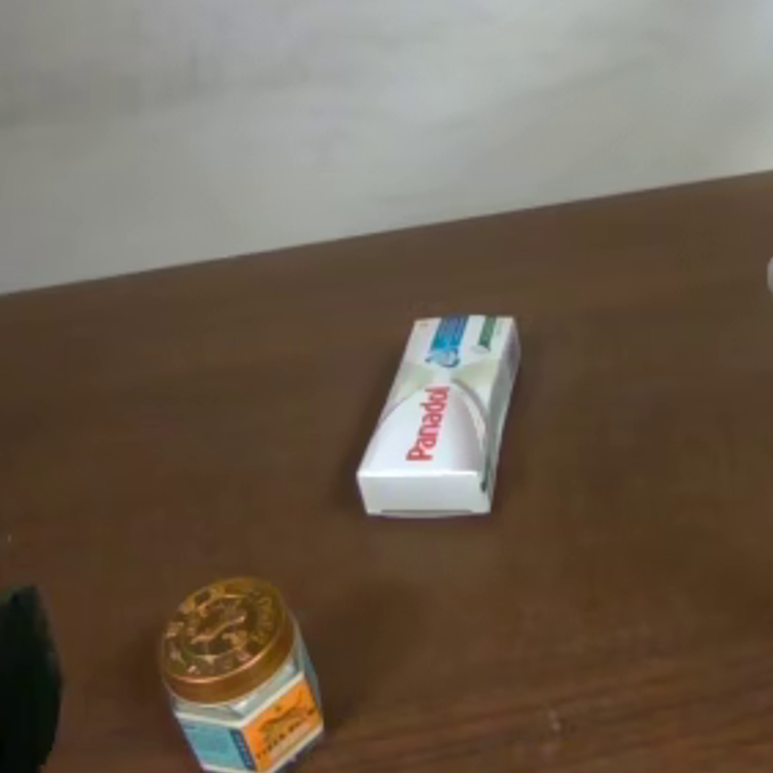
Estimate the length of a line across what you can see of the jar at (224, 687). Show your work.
Actual size ≈ 3.8 cm
Endpoints: (173, 705), (306, 659)
Size in the image = sqrt((306 - 173)^2 + (705 - 659)^2) = 141 px
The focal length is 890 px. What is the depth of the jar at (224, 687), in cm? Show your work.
Depth = focal length * actual size / size in the image = 890 * 3.8 / 141 = 24.0 cm
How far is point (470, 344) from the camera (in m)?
0.423
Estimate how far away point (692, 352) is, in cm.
44.5
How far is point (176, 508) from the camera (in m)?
0.391
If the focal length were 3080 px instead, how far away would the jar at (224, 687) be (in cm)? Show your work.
Depth = focal length * actual size / size in the image = 3080 * 3.8 / 141 = 83.0 cm
